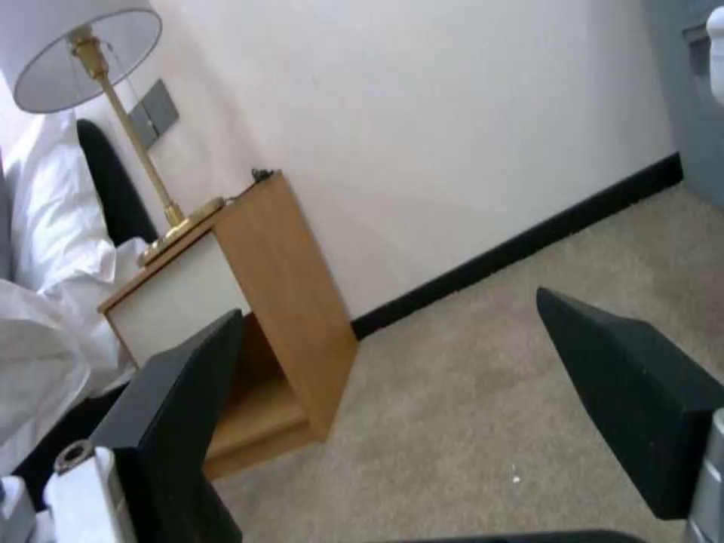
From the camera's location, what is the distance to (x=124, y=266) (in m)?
1.019

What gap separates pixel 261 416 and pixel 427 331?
0.436m

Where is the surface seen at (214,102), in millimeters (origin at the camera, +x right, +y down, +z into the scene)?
(-391, -327, 982)

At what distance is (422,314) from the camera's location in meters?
0.988

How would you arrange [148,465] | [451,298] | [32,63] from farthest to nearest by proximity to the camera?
1. [451,298]
2. [32,63]
3. [148,465]

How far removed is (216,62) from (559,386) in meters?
0.941

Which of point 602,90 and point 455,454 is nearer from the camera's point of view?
point 455,454

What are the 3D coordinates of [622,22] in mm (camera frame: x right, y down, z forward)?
(508, -360, 722)

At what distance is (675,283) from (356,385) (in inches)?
25.18

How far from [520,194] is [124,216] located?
3.614 feet

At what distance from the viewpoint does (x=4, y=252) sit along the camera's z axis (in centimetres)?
91.2

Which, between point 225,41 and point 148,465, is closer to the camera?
point 148,465

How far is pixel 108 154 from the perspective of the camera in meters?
1.094

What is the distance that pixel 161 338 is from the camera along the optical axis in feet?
2.712

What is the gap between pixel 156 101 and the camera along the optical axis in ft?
3.361

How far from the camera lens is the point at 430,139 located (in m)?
0.879

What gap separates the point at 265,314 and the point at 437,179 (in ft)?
1.535

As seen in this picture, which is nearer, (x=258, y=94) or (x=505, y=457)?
(x=505, y=457)

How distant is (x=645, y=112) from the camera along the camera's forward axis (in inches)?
29.94

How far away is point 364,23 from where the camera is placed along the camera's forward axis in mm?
836

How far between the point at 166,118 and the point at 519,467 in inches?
41.77

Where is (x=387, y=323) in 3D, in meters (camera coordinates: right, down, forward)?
(0.070, 0.118, 1.051)

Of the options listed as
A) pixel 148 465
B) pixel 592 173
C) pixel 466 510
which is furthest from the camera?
pixel 592 173
